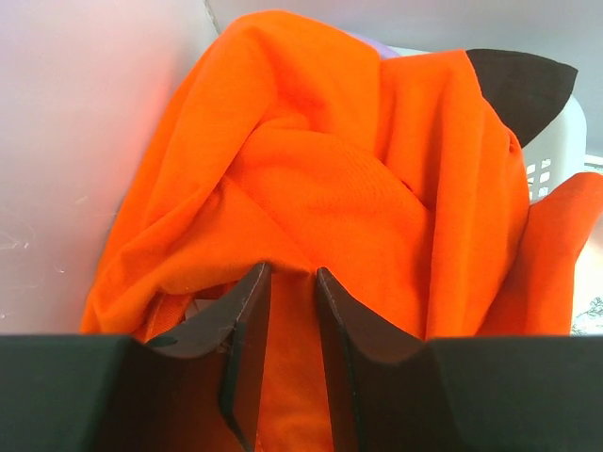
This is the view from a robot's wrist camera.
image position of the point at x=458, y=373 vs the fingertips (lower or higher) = lower
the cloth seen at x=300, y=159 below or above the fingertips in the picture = above
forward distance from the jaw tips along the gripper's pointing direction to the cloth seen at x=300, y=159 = 5 centimetres
